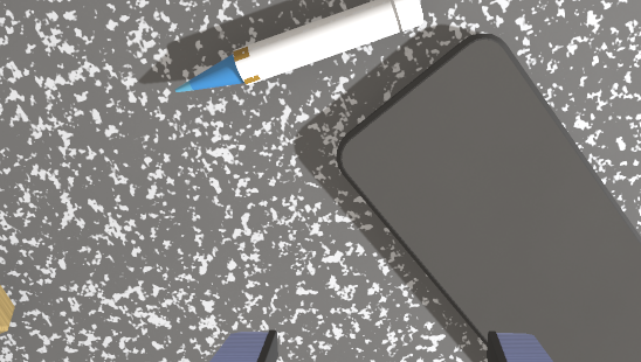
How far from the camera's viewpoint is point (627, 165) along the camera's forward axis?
19.9 centimetres

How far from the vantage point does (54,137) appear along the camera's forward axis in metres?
0.217

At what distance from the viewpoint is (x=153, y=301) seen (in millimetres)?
229

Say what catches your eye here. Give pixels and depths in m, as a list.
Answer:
- marker (314, 42): 0.189 m
- phone (515, 218): 0.199 m

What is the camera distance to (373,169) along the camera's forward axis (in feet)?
0.657

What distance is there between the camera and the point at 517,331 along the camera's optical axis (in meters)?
0.209

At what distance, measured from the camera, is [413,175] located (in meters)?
0.199

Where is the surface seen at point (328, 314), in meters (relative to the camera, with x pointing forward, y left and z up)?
(0.224, -0.003, -0.052)

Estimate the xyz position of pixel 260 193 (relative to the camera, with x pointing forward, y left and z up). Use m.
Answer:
(0.215, 0.021, -0.005)

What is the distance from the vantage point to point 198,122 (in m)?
0.211

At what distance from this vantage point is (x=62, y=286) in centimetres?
23.1
